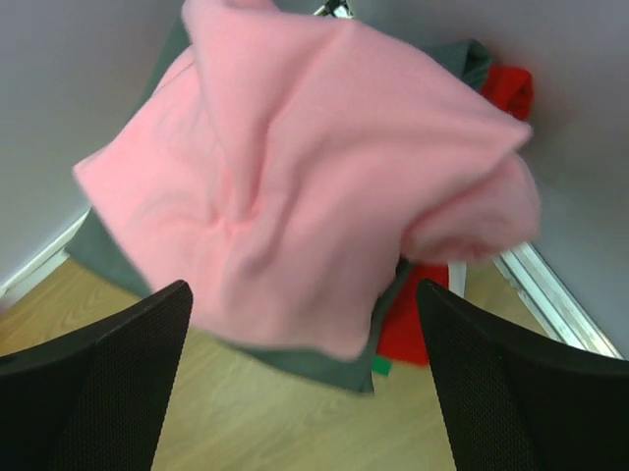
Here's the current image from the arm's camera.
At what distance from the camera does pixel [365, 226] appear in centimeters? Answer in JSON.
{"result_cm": 16.7}
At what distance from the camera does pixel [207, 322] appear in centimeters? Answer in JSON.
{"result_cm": 19.9}
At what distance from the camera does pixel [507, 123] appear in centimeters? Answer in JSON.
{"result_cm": 14.6}
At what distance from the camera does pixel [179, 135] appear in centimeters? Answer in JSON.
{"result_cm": 21.6}
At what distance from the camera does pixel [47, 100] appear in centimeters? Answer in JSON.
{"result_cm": 29.2}
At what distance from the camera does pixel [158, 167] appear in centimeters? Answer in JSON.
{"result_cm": 22.3}
